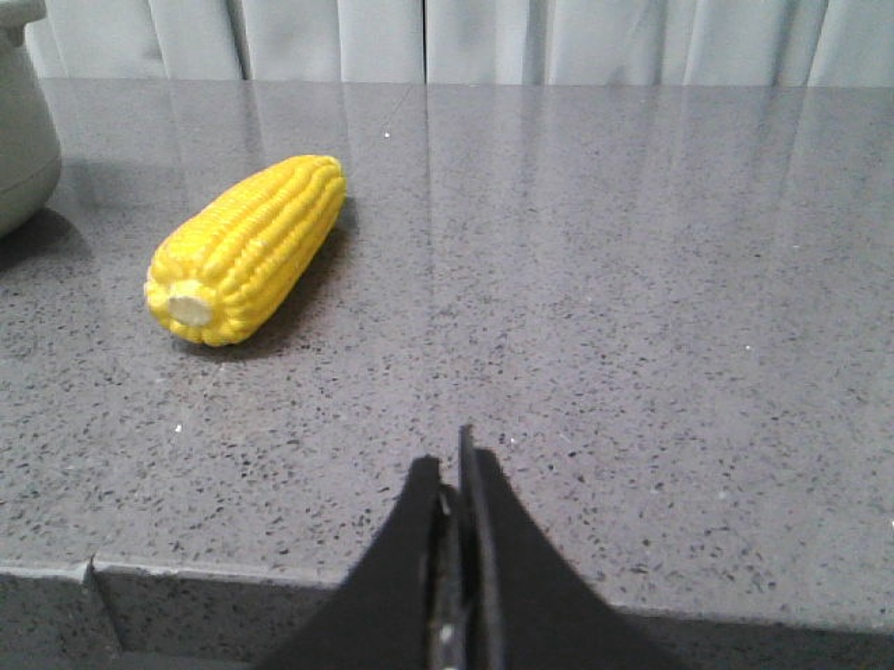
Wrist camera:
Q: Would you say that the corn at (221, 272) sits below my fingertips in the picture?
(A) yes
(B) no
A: (B) no
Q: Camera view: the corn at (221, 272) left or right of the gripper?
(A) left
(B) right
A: (A) left
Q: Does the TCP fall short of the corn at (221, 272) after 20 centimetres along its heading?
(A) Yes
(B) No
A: (B) No
